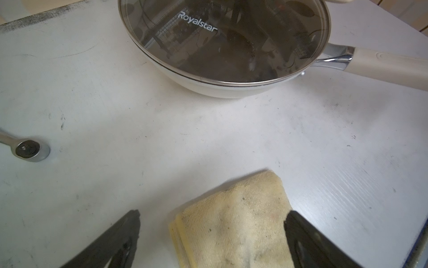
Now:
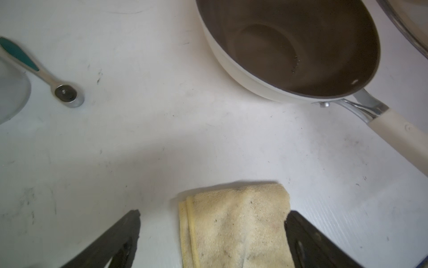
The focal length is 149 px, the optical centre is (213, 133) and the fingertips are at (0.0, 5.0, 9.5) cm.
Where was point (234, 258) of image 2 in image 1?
[237, 263]
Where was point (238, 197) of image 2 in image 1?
[228, 198]
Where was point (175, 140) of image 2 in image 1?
[152, 160]
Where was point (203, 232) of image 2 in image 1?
[200, 247]
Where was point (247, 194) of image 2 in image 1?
[237, 192]
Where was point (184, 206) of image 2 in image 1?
[174, 226]
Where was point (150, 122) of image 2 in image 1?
[122, 150]
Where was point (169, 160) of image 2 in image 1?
[150, 183]
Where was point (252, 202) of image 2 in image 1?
[244, 197]
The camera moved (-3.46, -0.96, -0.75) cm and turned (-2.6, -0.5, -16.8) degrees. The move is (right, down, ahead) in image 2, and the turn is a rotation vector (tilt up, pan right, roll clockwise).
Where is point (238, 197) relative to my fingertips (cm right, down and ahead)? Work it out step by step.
Same point in image 1: (228, 198)
Lens distortion: small
Corrected for the turn = (228, 198) rotated by (2.6, 0.5, 16.8) degrees = (211, 192)
Parallax in x = 211 - 238 = -27 px
Pixels from centre = 211 - 213 = -2 px
Depth = (focal length * move right - pixels from centre * move ahead) / parallax = (149 * (-3.46) - (-2) * (-0.75)) / (-27) = (-515.54 - 1.5) / (-27) = -517.04 / (-27) = 19.1 cm
Right of the camera ≈ 3.3 cm
Down from the camera ≈ 7.8 cm
From the fingertips = (right, down, depth) - fingertips = (3.3, 7.8, 19.1) - (0.0, 5.0, 9.5) = (3.3, 2.8, 9.6) cm
Is that point where the fingertips would close? no
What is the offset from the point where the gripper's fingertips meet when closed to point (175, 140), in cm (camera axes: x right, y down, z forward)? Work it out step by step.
Same point in image 1: (152, 160)
Lens distortion: small
Corrected for the turn = (152, 160) rotated by (2.6, 0.5, 16.8) degrees = (150, 135)
Parallax in x = 150 - 175 = -25 px
Pixels from centre = 150 - 213 = -63 px
Depth = (focal length * move right - pixels from centre * move ahead) / parallax = (149 * (-3.46) - (-63) * (-0.75)) / (-25) = (-515.54 - 47.25) / (-25) = -562.79 / (-25) = 22.5 cm
Right of the camera = (x - centre x) * depth / focal length = (175 - 213) * 22.5 / 149 = -5.7 cm
Down from the camera = (y - centre y) * depth / focal length = (140 - 133) * 22.5 / 149 = 1.1 cm
From the fingertips = (right, down, depth) - fingertips = (-5.7, 1.1, 22.5) - (0.0, 5.0, 9.5) = (-5.7, -3.9, 13.0) cm
Is that point where the fingertips would close? no
